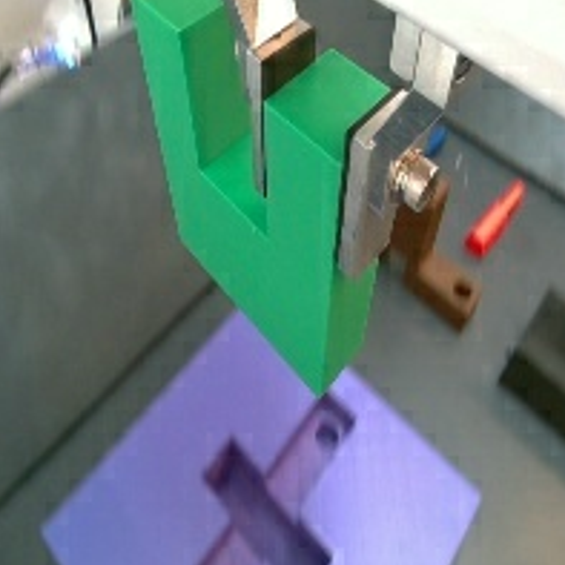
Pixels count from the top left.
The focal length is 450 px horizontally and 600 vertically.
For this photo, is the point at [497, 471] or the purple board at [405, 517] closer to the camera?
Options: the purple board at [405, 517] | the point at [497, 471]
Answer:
the purple board at [405, 517]
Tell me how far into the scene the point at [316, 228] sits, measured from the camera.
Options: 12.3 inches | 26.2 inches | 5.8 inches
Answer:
5.8 inches
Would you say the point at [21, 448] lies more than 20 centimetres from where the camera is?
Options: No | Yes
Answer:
Yes
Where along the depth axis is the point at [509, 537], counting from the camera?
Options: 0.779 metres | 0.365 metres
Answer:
0.365 metres
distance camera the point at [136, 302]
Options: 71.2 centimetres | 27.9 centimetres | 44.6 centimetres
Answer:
44.6 centimetres
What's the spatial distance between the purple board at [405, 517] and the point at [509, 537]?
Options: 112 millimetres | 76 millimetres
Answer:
112 millimetres
